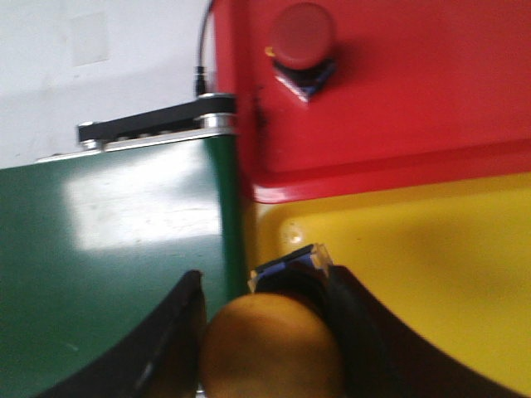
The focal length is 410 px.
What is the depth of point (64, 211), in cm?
25.5
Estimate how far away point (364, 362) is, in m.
0.080
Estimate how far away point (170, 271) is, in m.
0.245
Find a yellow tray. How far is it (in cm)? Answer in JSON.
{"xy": [441, 250], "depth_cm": 29.0}
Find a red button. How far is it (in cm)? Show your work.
Position in the image: (303, 29)
Edge pixels: (270, 36), (333, 36)
Span in pixels = 333 - 270 = 63 px
True span ≈ 3.6 cm
Depth = focal length × true span / span in pixels = 410 × 3.6 / 63 = 23.4 cm
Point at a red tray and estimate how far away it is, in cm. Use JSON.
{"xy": [425, 103], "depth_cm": 29.5}
